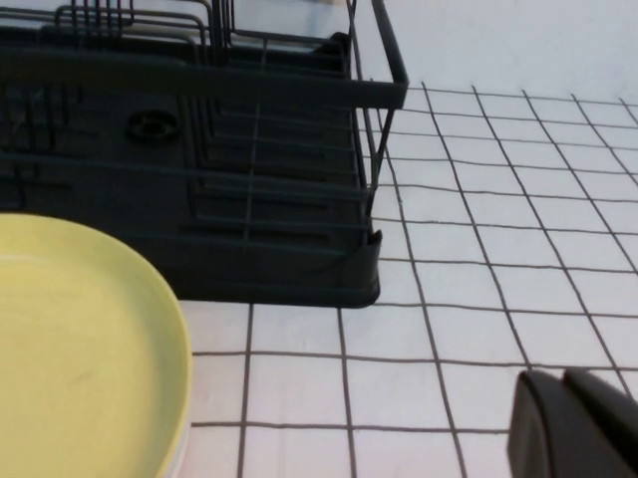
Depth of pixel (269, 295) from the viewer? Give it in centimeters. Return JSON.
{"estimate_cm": 32.8}
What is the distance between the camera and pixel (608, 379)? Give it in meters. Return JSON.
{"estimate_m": 0.316}
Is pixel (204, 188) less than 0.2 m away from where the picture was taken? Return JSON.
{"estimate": false}
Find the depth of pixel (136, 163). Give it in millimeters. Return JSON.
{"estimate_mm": 403}
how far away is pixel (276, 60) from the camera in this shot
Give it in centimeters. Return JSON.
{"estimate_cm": 53.5}
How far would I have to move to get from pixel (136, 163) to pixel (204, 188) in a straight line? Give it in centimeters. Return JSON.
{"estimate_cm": 5.6}
